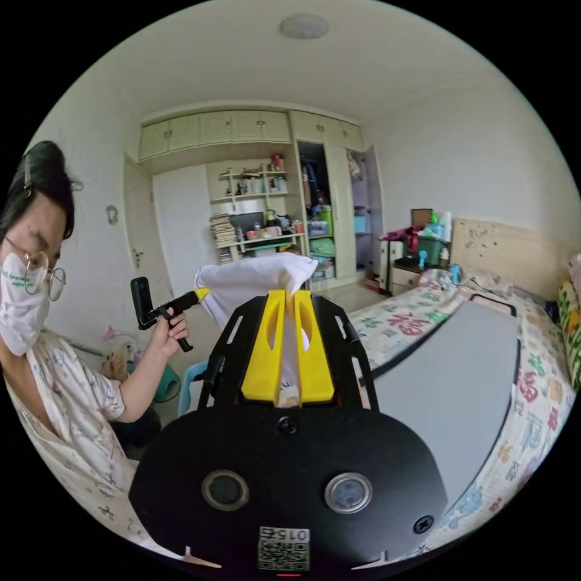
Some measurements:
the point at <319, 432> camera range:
4.3 centimetres
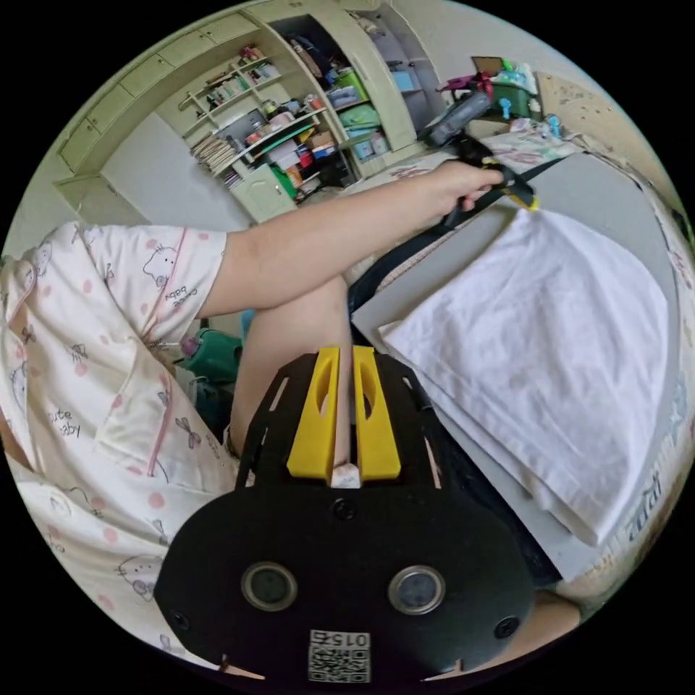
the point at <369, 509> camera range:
4.6 centimetres
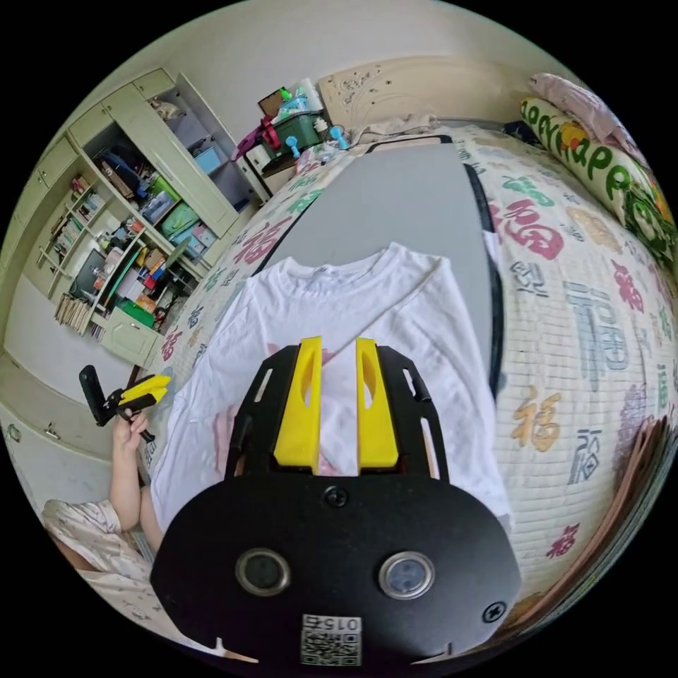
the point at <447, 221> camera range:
34.2 centimetres
